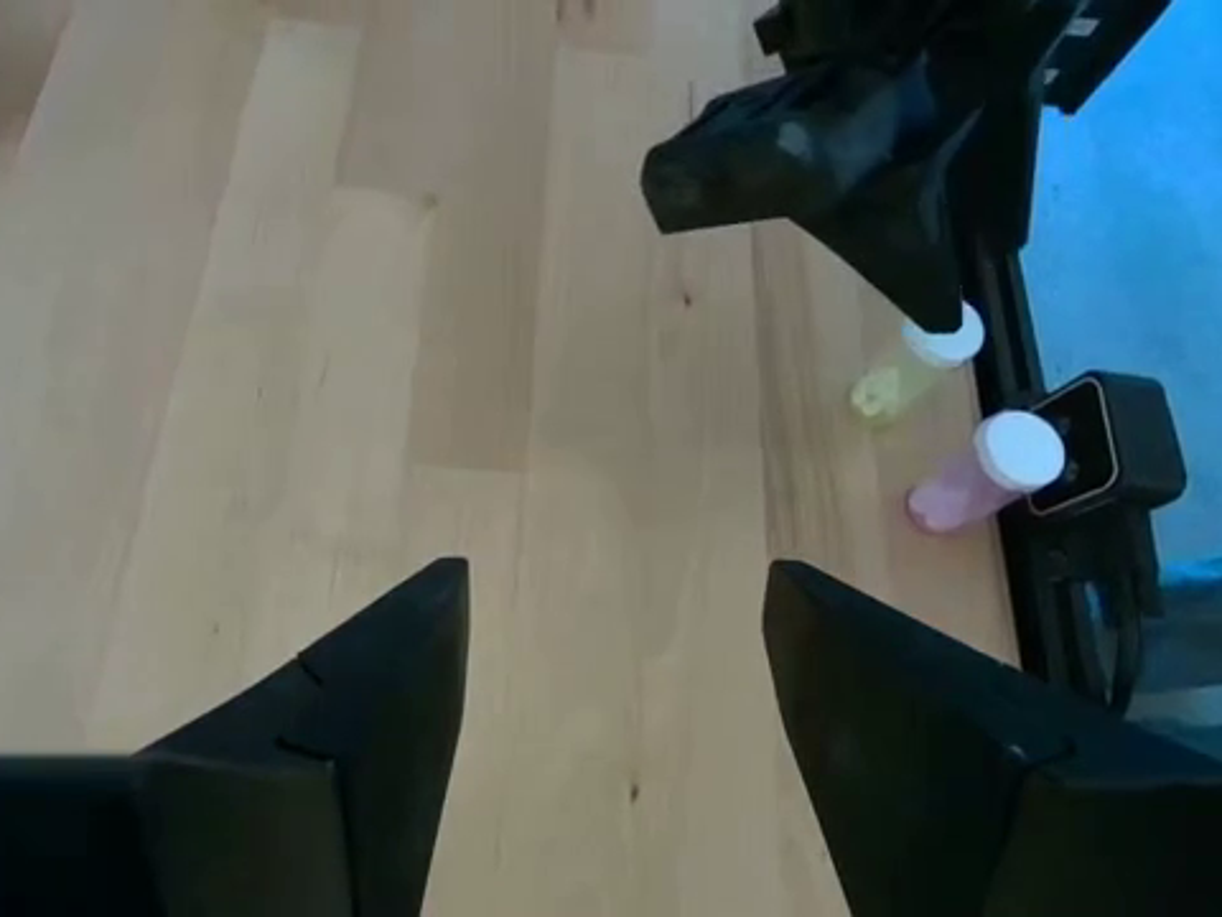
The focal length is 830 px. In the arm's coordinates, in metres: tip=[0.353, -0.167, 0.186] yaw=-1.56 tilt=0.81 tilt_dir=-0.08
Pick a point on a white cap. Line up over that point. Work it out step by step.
White cap: at (1019, 444)
Spot straight below the gripper: (521, 768)
Error right in the image ≈ 0.159 m
Error up in the image ≈ 0.095 m
Image right, in the arm's axes = (cos(yaw), sin(yaw)) = (cos(-1.56), sin(-1.56)) = (0.011, -1.000)
Image up, in the arm's axes = (-sin(yaw), cos(yaw)) = (1.000, 0.011)
Move = error right × image right + error up × image up = 0.159 × (0.011, -1.000) + 0.095 × (1.000, 0.011) = (0.097, -0.158) m
New position = tip + move = (0.353, -0.167) + (0.097, -0.158) = (0.450, -0.325) m
Distance to move = √(0.097² + (-0.158)²) = 0.185 m
Lined up before the move (within 0.02 m)? 0.185 ≥ 0.02, so no
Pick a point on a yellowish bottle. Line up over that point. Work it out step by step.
Yellowish bottle: at (922, 355)
Spot straight below the gripper: (521, 768)
Error right in the image ≈ 0.133 m
Error up in the image ≈ 0.130 m
Image right, in the arm's axes = (cos(yaw), sin(yaw)) = (cos(-1.56), sin(-1.56)) = (0.011, -1.000)
Image up, in the arm's axes = (-sin(yaw), cos(yaw)) = (1.000, 0.011)
Move = error right × image right + error up × image up = 0.133 × (0.011, -1.000) + 0.130 × (1.000, 0.011) = (0.131, -0.132) m
New position = tip + move = (0.353, -0.167) + (0.131, -0.132) = (0.484, -0.299) m
Distance to move = √(0.131² + (-0.132)²) = 0.186 m
Lined up before the move (within 0.02 m)? 0.186 ≥ 0.02, so no
